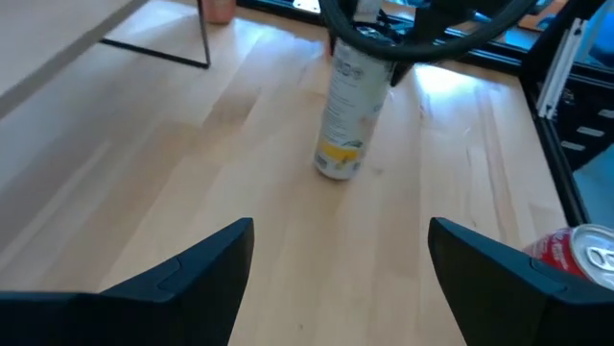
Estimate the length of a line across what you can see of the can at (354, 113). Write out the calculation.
Actual size: about 4.9 cm
Edge pixels: (326, 106), (376, 119)
Size in the image = sqrt((376 - 326)^2 + (119 - 106)^2) = 52 px
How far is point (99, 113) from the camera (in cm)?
37.7
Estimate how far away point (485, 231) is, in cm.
35.2
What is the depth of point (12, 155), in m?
0.327
